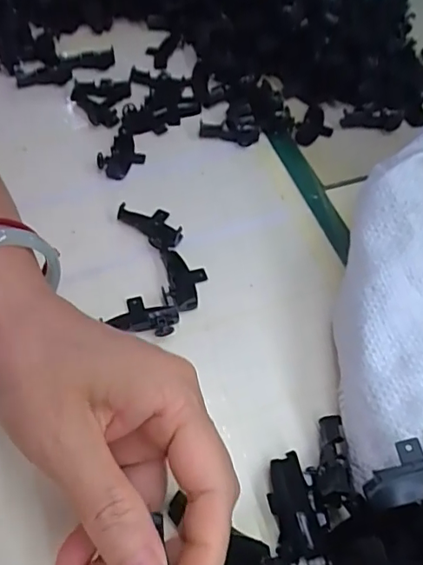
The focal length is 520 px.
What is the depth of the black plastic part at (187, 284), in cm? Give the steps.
Opposite edges: (179, 254), (179, 311)
Actual size ≈ 3.2 cm
Size in pixels = 311 − 254 = 57 px
Distance = focal length × actual size ÷ size in pixels = 520 × 3.2 ÷ 57 = 29.2 cm
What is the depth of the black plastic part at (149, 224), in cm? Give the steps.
Opposite edges: (123, 202), (177, 244)
Actual size ≈ 4.2 cm
Size in pixels = √((177 − 123)² + (244 − 202)²) = 68 px
Distance = focal length × actual size ÷ size in pixels = 520 × 4.2 ÷ 68 = 32.1 cm
